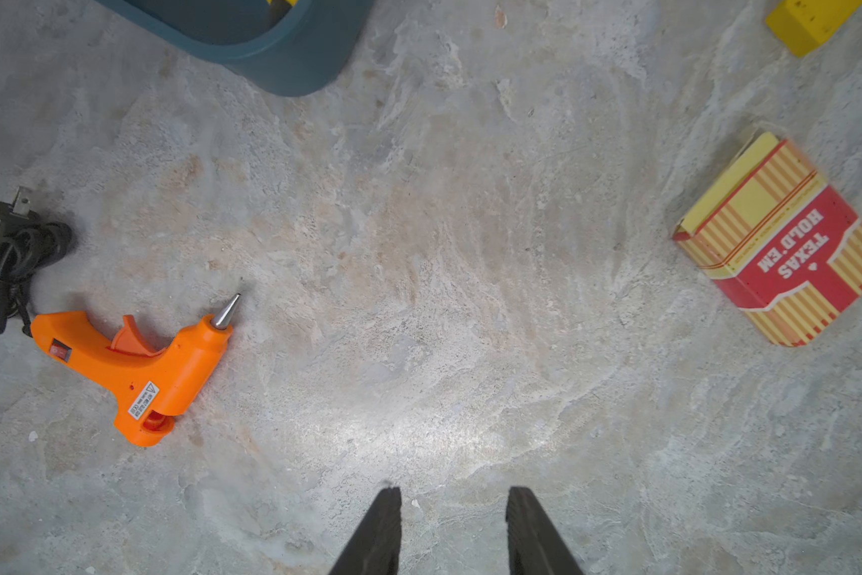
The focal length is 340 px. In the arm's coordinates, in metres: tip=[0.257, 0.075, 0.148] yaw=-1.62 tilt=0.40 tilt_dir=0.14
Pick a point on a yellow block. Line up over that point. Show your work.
Yellow block: at (816, 16)
Where the gripper would land: (472, 373)
Offset right in the image ≈ 0.183 m
Offset up in the image ≈ 0.192 m
Image right, in the arm's axes = (cos(yaw), sin(yaw)) = (cos(-1.62), sin(-1.62)) = (-0.049, -0.999)
Image up, in the arm's axes = (-sin(yaw), cos(yaw)) = (0.999, -0.049)
Move = offset right × image right + offset up × image up = 0.183 × (-0.049, -0.999) + 0.192 × (0.999, -0.049) = (0.183, -0.192) m
Target = tip + move = (0.257, 0.075) + (0.183, -0.192) = (0.440, -0.117) m
Length of the move = √(0.183² + (-0.192)²) = 0.265 m
Lined up before moving (within 0.02 m)? 0.265 ≥ 0.02, so no
